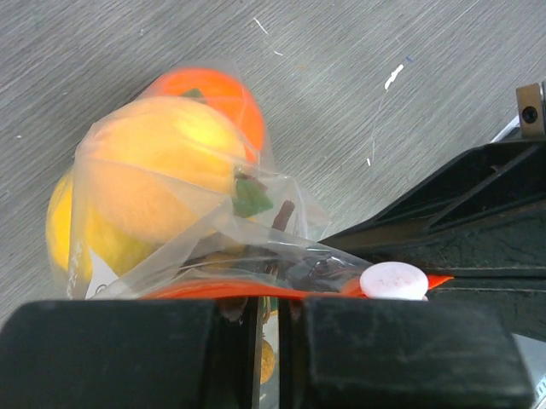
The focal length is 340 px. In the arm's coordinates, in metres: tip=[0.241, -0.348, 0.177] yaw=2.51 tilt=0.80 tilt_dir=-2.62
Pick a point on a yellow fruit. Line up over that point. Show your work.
Yellow fruit: pixel (159, 159)
Where the gripper would land: (268, 244)
Offset right in the image ≈ -0.041 m
Offset up in the image ≈ 0.036 m
Image right, in the arm's axes = (cos(yaw), sin(yaw)) = (cos(2.51), sin(2.51)) = (-0.807, 0.590)
Image up, in the arm's axes = (-sin(yaw), cos(yaw)) = (-0.590, -0.807)
Move = offset right × image right + offset up × image up = -0.041 × (-0.807, 0.590) + 0.036 × (-0.590, -0.807) = (0.012, -0.053) m
Target = tip + move = (0.241, -0.348) + (0.012, -0.053) = (0.253, -0.401) m
Distance to move = √(0.012² + (-0.053)²) = 0.054 m
Lined up to begin with (within 0.02 m)? 0.054 ≥ 0.02, so no
